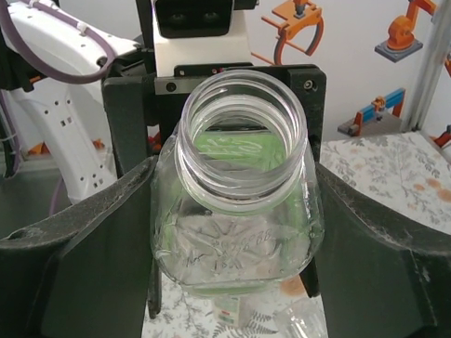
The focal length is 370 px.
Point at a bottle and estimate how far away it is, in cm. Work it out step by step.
Pixel: (238, 222)
Edges: (216, 74), (245, 292)
Size in pixels = √((245 - 216)² + (292 - 74)²) = 220 px
True size ≈ 7.4 cm
Depth = focal length · true size / size in pixels = 370 · 7.4 / 220 = 12.4 cm
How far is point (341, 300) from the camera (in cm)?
10.1
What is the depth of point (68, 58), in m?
0.386
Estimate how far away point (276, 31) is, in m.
0.815
